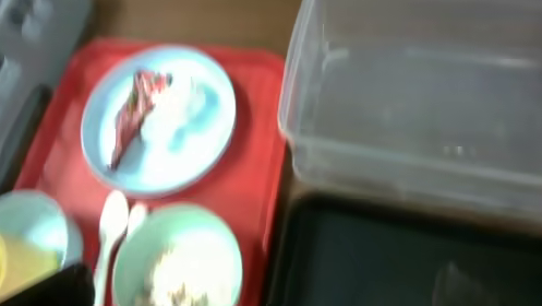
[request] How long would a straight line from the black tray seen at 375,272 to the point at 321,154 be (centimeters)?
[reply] 12.5 cm
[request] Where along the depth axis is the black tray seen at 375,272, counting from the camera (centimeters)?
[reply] 33.6 cm
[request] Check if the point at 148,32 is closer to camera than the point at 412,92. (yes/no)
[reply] No
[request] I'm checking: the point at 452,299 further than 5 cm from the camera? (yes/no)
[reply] Yes
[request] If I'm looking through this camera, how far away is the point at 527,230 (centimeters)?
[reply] 33.3 cm
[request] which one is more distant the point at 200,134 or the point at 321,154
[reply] The point at 200,134
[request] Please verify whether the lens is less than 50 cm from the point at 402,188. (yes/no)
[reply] Yes
